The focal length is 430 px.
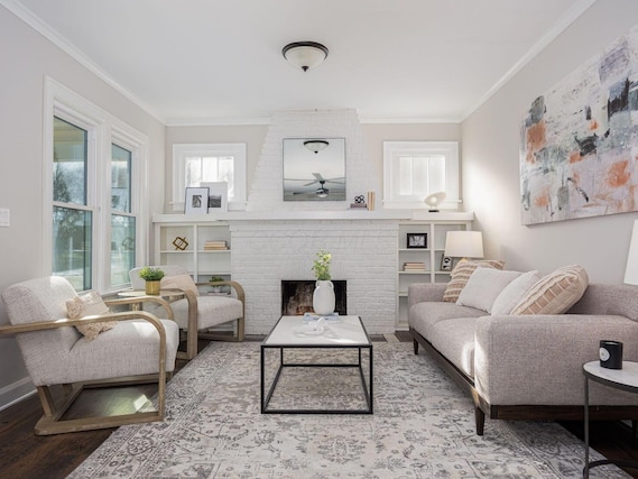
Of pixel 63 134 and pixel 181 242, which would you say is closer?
pixel 63 134

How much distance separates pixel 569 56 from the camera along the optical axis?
3.10 metres

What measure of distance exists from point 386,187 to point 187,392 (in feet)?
11.6

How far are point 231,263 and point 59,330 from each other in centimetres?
279

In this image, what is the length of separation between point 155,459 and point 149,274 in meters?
2.09

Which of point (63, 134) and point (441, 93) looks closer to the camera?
point (63, 134)

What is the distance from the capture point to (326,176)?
531 cm

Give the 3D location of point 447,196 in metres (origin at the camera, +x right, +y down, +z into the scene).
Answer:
(1.66, -0.55, 5.52)

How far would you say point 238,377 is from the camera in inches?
130

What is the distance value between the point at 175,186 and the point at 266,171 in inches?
49.6

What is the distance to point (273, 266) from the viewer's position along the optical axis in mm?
5130

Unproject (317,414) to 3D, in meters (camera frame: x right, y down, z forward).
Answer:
(-0.01, 1.04, 2.57)

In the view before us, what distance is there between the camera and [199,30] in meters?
3.29

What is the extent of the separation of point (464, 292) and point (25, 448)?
10.5 ft

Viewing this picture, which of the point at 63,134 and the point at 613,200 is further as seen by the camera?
the point at 63,134

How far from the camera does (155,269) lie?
160 inches

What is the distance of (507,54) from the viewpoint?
12.1 feet

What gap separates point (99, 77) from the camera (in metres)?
4.02

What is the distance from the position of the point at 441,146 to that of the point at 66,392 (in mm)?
4758

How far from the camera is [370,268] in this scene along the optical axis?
5093mm

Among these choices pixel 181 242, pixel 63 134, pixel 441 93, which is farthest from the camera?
pixel 181 242

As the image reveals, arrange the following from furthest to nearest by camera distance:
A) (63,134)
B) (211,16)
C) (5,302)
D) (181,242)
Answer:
1. (181,242)
2. (63,134)
3. (211,16)
4. (5,302)

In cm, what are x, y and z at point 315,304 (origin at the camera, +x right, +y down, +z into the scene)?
(-3, 54, 357)
